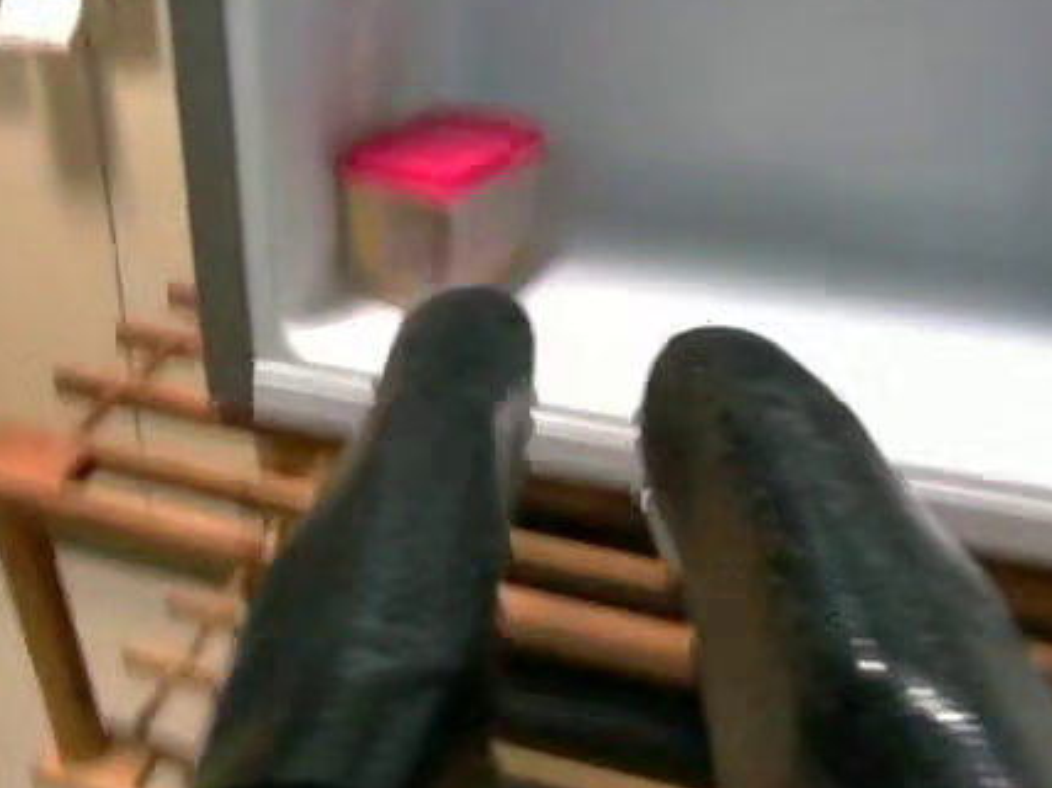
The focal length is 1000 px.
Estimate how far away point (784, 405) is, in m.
0.077
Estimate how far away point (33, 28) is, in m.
0.775
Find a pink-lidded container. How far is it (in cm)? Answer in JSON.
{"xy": [442, 185], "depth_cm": 36.9}
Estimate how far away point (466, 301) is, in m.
0.101
